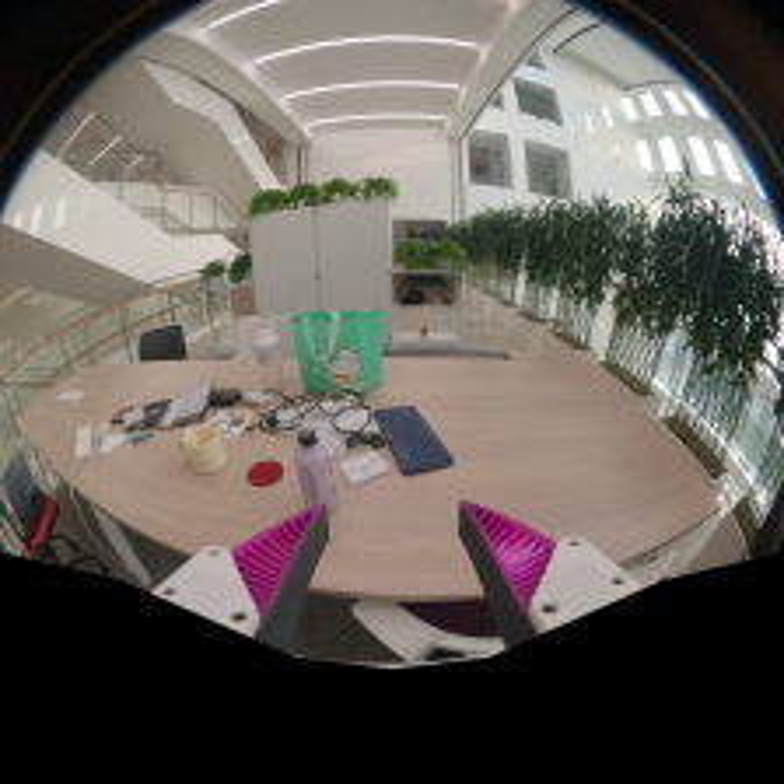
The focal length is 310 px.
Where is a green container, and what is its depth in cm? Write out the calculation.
Position in the image: (337, 348)
Opposite edges: (337, 313), (337, 386)
Size in the image = 386 - 313 = 73 px
True size ≈ 23.1 cm
Distance = focal length × true size / size in the image = 310 × 23.1 / 73 = 98.1 cm
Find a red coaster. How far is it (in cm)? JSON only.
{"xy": [267, 470], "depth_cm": 65.1}
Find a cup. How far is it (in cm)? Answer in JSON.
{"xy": [194, 439], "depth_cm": 64.0}
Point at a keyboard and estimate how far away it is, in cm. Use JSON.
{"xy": [411, 442], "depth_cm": 74.4}
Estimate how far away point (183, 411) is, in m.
0.852
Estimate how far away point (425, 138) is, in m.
6.026
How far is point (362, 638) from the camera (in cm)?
107.4
